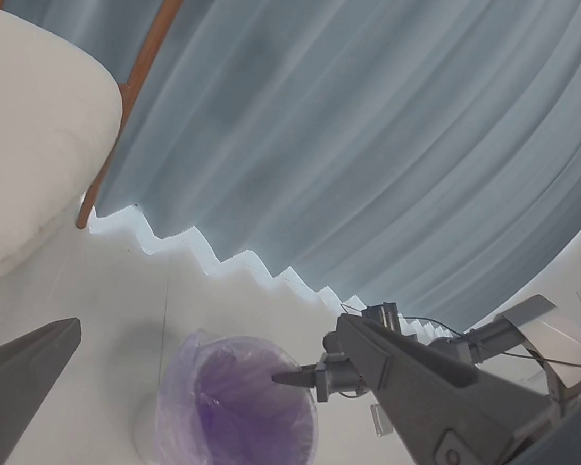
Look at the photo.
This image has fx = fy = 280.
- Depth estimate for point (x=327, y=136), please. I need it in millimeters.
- 669 millimeters
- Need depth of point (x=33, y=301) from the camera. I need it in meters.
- 0.382 meters
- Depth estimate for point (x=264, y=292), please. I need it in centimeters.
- 94.4 centimeters
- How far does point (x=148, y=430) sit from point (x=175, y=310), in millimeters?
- 292 millimeters
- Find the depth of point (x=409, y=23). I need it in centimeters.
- 51.5 centimeters
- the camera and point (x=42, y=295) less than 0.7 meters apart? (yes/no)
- Yes
